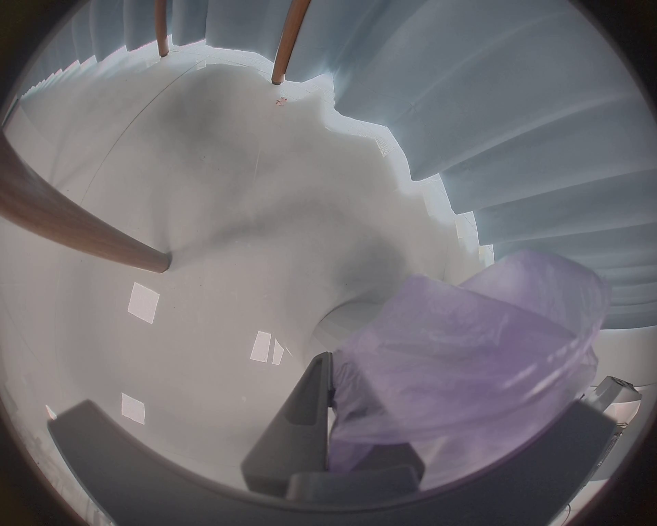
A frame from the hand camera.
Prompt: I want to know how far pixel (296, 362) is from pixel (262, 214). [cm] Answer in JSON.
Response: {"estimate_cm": 24.4}

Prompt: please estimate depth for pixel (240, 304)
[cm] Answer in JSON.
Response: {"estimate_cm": 23.8}

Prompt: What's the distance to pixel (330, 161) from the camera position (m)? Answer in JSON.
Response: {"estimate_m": 0.315}

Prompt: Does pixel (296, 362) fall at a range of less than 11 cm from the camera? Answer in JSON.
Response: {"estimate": false}

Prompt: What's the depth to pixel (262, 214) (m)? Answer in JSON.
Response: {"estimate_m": 0.259}

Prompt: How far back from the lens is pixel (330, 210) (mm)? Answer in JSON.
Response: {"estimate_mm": 308}

